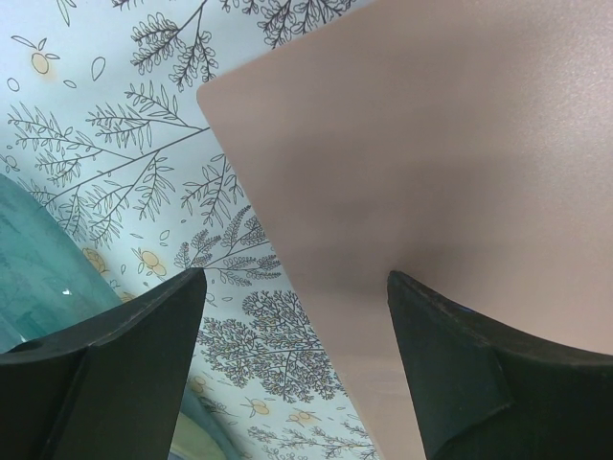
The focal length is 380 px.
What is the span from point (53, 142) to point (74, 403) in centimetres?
15.1

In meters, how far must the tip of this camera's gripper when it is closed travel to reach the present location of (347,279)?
0.025

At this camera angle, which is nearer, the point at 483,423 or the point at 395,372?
the point at 483,423

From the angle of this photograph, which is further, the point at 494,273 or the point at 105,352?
the point at 494,273

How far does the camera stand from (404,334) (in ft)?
0.416

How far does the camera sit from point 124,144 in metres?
0.161

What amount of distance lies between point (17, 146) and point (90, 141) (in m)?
0.049

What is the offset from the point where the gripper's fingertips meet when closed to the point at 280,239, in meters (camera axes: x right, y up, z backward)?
(-0.007, 0.016, -0.011)

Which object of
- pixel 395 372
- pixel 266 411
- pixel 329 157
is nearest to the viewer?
pixel 329 157

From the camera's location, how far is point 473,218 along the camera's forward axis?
0.128 metres

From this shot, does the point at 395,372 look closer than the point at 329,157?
No

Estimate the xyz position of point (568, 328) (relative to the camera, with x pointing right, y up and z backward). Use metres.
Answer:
(0.101, -0.035, -0.139)

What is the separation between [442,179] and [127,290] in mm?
181

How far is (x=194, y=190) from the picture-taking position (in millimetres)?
161

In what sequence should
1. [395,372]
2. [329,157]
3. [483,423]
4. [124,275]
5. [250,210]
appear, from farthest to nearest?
[124,275] > [395,372] > [250,210] > [329,157] > [483,423]

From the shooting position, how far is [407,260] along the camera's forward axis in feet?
0.478

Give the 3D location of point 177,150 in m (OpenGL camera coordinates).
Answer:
(-0.050, 0.034, -0.153)

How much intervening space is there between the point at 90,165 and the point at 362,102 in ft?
0.426

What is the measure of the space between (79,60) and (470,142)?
0.148 m

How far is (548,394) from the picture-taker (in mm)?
55

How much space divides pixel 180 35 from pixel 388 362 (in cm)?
16.2

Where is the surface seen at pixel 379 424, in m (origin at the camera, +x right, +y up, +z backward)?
(0.045, -0.106, -0.207)

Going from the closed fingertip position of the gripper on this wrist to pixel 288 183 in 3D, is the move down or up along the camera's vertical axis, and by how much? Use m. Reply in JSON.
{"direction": "up", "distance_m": 0.037}

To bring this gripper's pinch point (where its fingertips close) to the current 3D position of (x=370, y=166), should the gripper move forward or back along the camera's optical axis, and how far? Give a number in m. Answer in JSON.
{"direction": "back", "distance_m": 0.019}

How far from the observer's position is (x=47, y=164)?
0.601 ft

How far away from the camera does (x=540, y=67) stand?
100 millimetres

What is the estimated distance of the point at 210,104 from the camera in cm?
13.8
